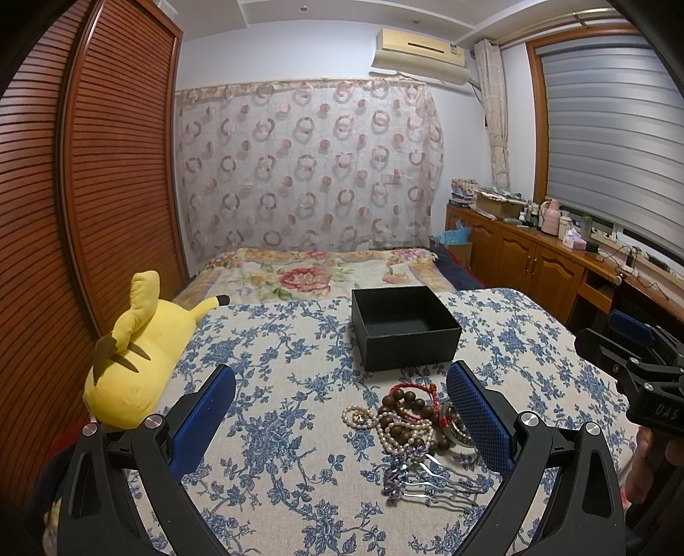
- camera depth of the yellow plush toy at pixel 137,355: 44.5 centimetres
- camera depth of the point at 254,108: 167.9 centimetres
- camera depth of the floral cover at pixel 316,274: 132.5 centimetres
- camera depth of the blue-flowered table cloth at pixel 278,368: 33.3 centimetres
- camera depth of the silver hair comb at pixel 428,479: 18.9 centimetres
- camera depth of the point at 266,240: 218.2 centimetres
